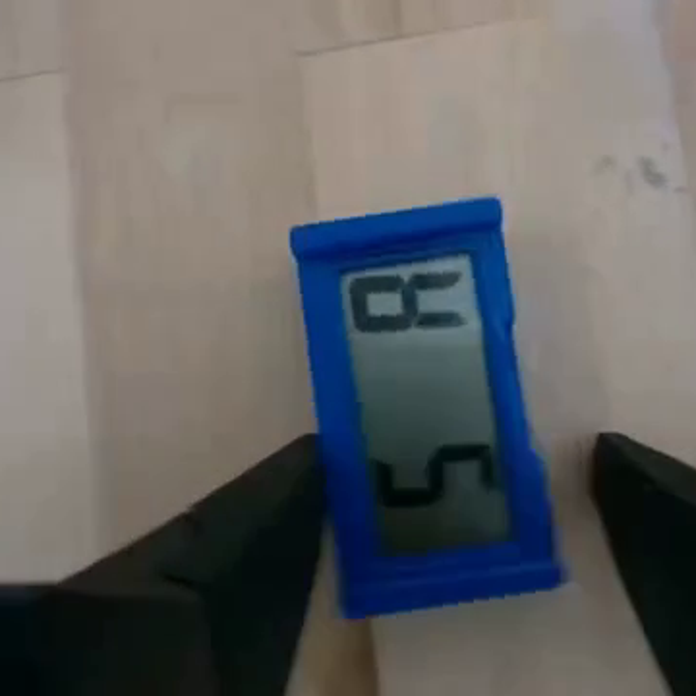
I'm curious how wide the grey display is. (in cm) Leave out the unit.

1.9

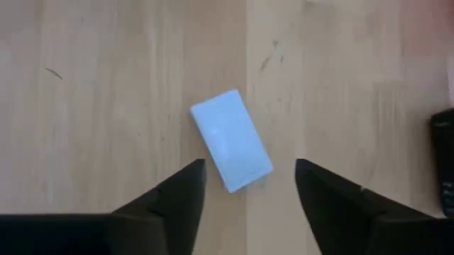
I'm curious how wide the light-blue plug block is. (in cm) Leave out the unit.

3.3

